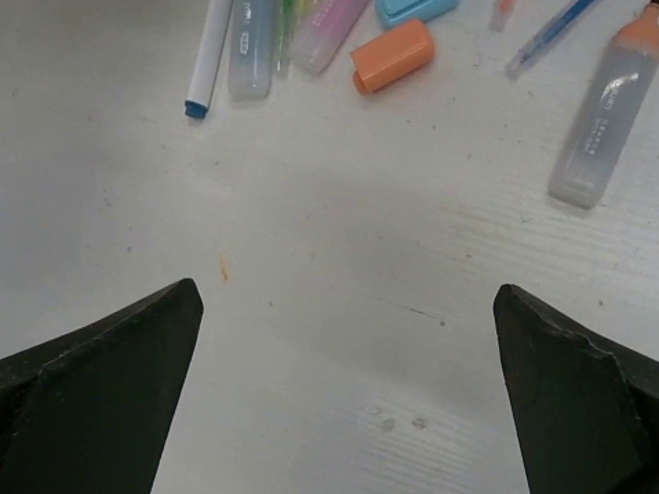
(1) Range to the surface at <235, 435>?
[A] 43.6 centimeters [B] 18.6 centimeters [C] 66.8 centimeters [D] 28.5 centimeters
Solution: [D] 28.5 centimeters
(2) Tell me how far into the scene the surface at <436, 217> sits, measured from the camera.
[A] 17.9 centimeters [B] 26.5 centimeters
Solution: [B] 26.5 centimeters
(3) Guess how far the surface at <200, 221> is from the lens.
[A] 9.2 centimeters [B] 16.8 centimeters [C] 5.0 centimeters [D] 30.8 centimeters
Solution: [D] 30.8 centimeters
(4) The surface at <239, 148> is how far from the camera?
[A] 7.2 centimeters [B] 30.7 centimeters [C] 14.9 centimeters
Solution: [B] 30.7 centimeters
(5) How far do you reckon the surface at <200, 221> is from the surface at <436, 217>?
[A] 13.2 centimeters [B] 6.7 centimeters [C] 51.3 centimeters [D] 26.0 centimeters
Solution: [A] 13.2 centimeters
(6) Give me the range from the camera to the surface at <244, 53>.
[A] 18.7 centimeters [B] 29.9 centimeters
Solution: [B] 29.9 centimeters
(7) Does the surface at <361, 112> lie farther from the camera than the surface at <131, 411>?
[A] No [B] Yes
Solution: [B] Yes
